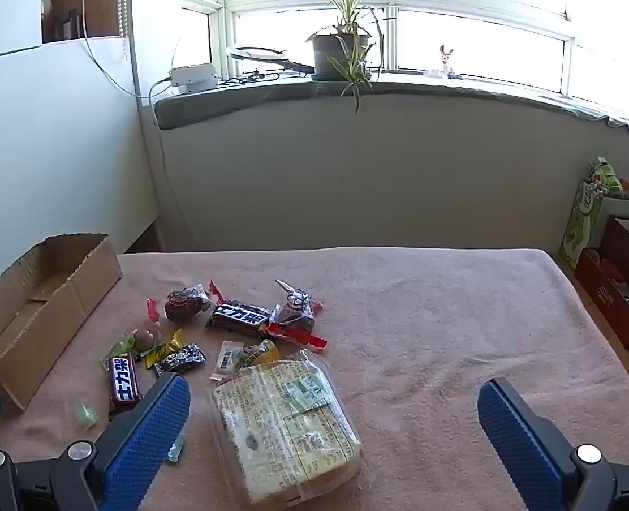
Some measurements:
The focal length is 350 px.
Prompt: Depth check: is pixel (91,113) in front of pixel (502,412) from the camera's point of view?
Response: No

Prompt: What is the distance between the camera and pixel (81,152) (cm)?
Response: 58.5 cm

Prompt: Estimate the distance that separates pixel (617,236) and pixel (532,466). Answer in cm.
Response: 92.6 cm

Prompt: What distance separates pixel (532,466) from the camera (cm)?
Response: 6.0 cm

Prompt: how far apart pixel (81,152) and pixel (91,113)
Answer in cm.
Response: 9.2 cm

